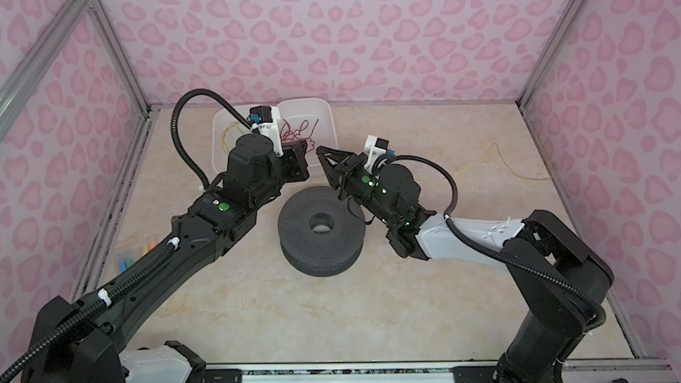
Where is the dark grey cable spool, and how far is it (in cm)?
(328, 248), 86.3 cm
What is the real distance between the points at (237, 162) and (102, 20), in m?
0.690
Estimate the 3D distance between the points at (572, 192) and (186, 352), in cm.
101.0
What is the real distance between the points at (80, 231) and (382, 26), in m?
0.919
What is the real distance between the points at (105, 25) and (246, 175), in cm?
70.9
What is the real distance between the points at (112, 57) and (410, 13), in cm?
81.0
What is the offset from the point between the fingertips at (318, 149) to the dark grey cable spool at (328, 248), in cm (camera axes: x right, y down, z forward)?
2.2, 21.4, 4.1
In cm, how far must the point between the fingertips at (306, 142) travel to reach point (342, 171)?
10.3
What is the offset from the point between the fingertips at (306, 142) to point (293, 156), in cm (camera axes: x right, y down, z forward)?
-1.9, 2.2, -10.6
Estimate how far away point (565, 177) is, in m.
1.086
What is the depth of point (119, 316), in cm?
42.9
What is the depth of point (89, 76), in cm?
99.2
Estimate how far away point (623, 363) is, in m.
0.789
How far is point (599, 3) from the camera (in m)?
0.938
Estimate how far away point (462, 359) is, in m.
0.790
